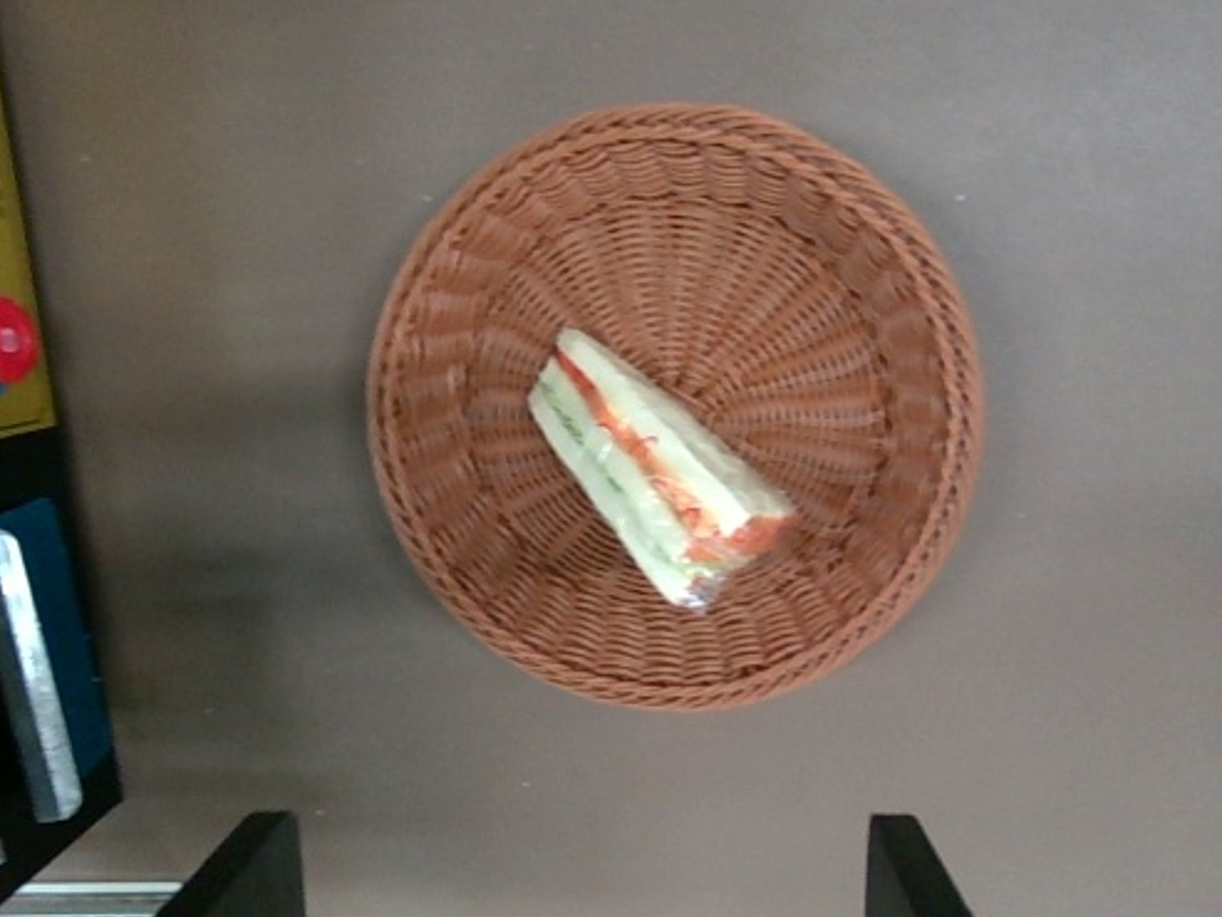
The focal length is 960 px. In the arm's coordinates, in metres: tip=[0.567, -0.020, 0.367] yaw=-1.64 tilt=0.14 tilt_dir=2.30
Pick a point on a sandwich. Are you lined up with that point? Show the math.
Sandwich: pixel (658, 472)
Where the gripper would land: (688, 486)
Error right in the image ≈ -0.014 m
Error up in the image ≈ 0.004 m
Image right, in the arm's axes = (cos(yaw), sin(yaw)) = (cos(-1.64), sin(-1.64)) = (-0.069, -0.998)
Image up, in the arm's axes = (-sin(yaw), cos(yaw)) = (0.998, -0.069)
Move = error right × image right + error up × image up = -0.014 × (-0.069, -0.998) + 0.004 × (0.998, -0.069) = (0.005, 0.014) m
Target = tip + move = (0.567, -0.020) + (0.005, 0.014) = (0.572, -0.006) m
Length of the move = √(0.005² + 0.014²) = 0.015 m
Lined up (within 0.02 m)? 0.015 < 0.02, so yes
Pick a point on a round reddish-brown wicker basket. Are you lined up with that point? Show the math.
Round reddish-brown wicker basket: pixel (459, 286)
Where the gripper would land: (688, 486)
Error right in the image ≈ -0.116 m
Error up in the image ≈ 0.082 m
Image right, in the arm's axes = (cos(yaw), sin(yaw)) = (cos(-1.64), sin(-1.64)) = (-0.069, -0.998)
Image up, in the arm's axes = (-sin(yaw), cos(yaw)) = (0.998, -0.069)
Move = error right × image right + error up × image up = -0.116 × (-0.069, -0.998) + 0.082 × (0.998, -0.069) = (0.090, 0.110) m
Target = tip + move = (0.567, -0.020) + (0.090, 0.110) = (0.657, 0.090) m
Length of the move = √(0.090² + 0.110²) = 0.142 m
Lined up (within 0.02 m)? 0.142 ≥ 0.02, so no
